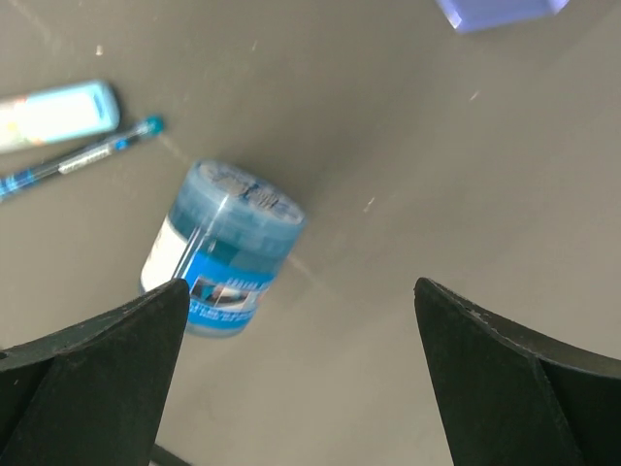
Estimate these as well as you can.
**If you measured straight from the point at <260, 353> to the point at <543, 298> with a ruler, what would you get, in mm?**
Close to 205 millimetres.

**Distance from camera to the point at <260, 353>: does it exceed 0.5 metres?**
No.

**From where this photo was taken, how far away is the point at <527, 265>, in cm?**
I'd estimate 25.8 centimetres.

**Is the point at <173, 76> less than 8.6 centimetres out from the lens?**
No.

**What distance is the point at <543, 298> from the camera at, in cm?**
Depth: 26.8 centimetres.

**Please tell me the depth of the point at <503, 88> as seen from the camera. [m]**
That's 0.217 metres.

